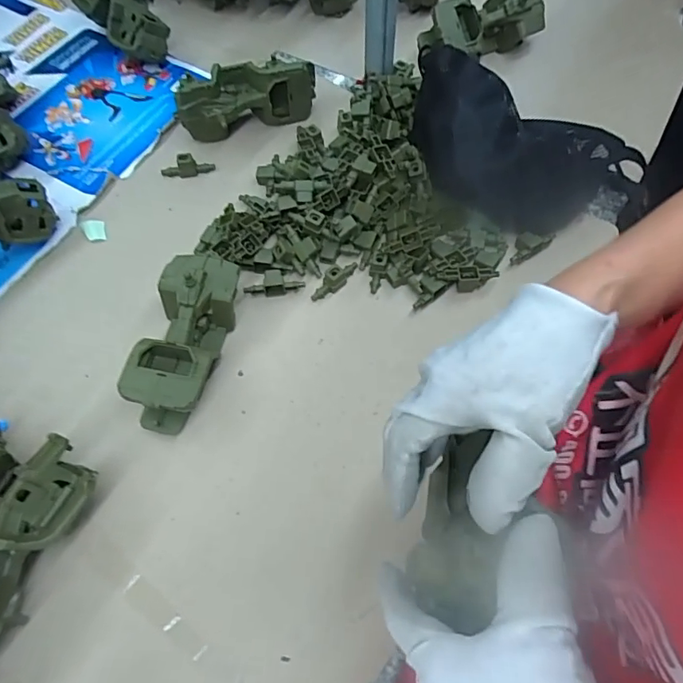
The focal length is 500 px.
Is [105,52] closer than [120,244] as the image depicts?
No

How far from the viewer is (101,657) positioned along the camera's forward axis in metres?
0.419

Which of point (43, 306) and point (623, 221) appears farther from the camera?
point (623, 221)

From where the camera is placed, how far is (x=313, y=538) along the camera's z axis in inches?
18.41

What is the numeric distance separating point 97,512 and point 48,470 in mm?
64

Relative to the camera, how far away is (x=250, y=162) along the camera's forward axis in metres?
0.663

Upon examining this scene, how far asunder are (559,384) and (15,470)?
0.447 metres

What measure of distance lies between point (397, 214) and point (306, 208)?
10.7 centimetres

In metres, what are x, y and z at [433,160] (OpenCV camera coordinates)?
(0.114, -0.224, 0.619)

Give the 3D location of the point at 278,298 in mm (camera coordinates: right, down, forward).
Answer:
(-72, -50, 572)

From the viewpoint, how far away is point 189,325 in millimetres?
504

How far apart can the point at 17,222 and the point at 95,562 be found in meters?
0.379

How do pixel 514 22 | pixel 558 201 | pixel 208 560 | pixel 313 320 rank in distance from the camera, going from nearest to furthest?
pixel 208 560 < pixel 313 320 < pixel 558 201 < pixel 514 22

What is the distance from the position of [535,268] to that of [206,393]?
39.6 cm

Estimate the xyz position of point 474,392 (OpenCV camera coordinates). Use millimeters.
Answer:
(63, 24, 239)

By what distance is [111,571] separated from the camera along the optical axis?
44.2 centimetres

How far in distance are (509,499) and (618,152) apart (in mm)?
526

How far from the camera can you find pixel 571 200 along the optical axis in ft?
2.044

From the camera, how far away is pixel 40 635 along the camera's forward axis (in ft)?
1.393

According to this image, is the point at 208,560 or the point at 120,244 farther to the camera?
the point at 120,244

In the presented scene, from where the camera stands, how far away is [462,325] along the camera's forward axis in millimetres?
563

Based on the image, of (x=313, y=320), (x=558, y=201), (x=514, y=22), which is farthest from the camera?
(x=514, y=22)

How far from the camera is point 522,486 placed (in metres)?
0.228
